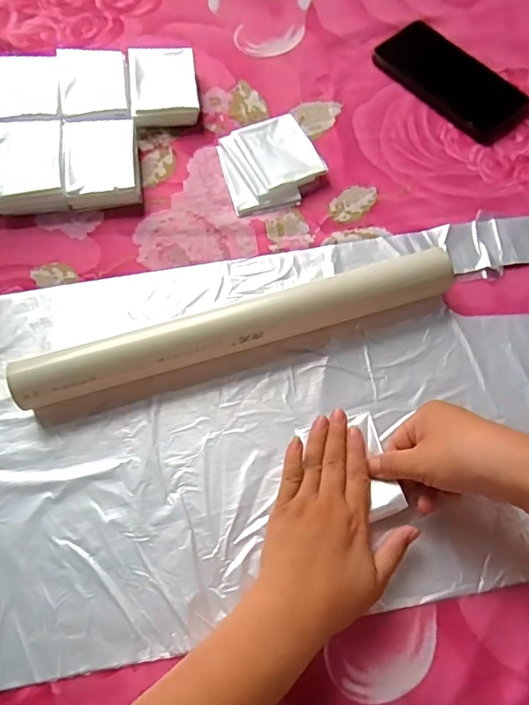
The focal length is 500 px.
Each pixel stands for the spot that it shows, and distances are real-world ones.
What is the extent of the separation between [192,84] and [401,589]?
0.494 metres

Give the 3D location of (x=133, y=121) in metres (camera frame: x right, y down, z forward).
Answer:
(-0.126, -0.222, 0.494)

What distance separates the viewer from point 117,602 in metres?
0.347

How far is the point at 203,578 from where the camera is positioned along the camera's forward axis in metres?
0.352

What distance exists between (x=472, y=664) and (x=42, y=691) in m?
0.289

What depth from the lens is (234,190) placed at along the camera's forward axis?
0.482 m

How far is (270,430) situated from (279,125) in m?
0.302

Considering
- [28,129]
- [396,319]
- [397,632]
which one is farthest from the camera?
[28,129]

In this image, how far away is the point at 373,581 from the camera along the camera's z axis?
1.053ft

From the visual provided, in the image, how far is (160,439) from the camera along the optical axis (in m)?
0.391

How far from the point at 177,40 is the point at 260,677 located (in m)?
0.606

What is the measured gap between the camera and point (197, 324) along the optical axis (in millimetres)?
387

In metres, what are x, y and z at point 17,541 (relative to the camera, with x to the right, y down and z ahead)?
(-0.180, 0.138, 0.361)

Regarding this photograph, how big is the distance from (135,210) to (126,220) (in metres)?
0.013

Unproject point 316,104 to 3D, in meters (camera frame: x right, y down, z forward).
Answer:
(0.053, -0.254, 0.526)

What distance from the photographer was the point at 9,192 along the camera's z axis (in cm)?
45.8

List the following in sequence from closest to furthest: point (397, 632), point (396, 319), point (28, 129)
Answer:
point (397, 632) < point (396, 319) < point (28, 129)

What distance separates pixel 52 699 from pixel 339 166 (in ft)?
1.628

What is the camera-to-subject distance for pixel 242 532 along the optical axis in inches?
14.36

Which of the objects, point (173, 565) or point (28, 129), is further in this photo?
point (28, 129)

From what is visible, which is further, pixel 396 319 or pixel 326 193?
pixel 326 193

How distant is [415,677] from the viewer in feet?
1.077

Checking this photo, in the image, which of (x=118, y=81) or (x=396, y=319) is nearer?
(x=396, y=319)
